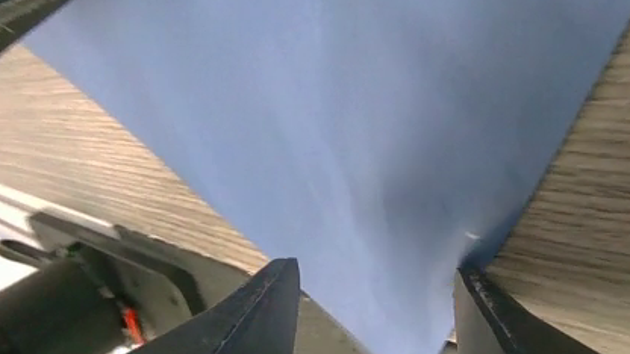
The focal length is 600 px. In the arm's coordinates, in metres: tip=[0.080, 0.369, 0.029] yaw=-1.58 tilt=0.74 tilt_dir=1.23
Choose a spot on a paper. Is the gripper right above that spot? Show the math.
Paper: at (361, 43)
Where the gripper would land: (419, 248)
Offset right in the image ≈ -0.018 m
Offset up in the image ≈ 0.053 m
Image right, in the arm's axes = (cos(yaw), sin(yaw)) = (cos(-1.58), sin(-1.58)) = (-0.009, -1.000)
Image up, in the arm's axes = (-sin(yaw), cos(yaw)) = (1.000, -0.009)
Move = offset right · image right + offset up · image up = -0.018 · (-0.009, -1.000) + 0.053 · (1.000, -0.009) = (0.053, 0.018) m
Goal = tip + move = (0.080, 0.369) + (0.053, 0.018) = (0.133, 0.387) m
Length of the move = √(0.053² + 0.018²) = 0.056 m
Lined up (within 0.02 m)? 0.056 ≥ 0.02, so no
